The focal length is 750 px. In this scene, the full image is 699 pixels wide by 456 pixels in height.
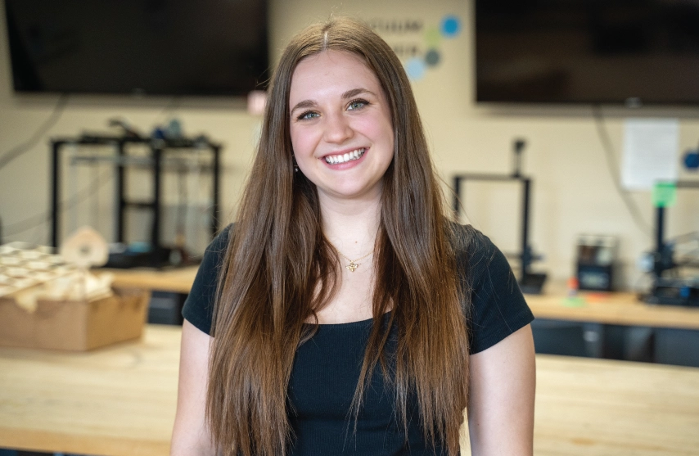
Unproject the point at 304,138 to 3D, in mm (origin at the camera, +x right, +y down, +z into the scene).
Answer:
(-85, -168, 1414)

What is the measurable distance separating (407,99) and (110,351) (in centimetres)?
114

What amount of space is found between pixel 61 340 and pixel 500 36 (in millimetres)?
2650

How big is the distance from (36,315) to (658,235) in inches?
103

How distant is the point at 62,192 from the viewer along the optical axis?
459 cm

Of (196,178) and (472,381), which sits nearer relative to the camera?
(472,381)

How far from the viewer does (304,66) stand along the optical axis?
142cm

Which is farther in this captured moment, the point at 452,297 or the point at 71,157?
the point at 71,157

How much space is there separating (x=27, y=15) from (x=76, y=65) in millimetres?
416

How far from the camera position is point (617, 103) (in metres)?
3.69

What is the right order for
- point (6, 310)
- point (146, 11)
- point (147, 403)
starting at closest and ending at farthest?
point (147, 403), point (6, 310), point (146, 11)

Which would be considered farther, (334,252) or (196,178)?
(196,178)

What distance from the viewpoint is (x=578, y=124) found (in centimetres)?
385

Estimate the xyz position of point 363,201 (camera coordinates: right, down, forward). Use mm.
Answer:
(26, -51, 1461)

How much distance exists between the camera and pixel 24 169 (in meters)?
4.63

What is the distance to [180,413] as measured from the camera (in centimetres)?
142

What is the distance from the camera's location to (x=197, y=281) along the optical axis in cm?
148

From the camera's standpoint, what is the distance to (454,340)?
1.31 metres

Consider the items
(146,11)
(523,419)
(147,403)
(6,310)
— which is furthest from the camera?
(146,11)

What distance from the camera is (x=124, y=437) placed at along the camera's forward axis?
4.70 ft

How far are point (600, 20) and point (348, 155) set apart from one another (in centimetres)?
271

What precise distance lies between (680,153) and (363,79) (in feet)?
9.29

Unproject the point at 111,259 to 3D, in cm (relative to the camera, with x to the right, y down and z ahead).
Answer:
(-126, 16, 399)
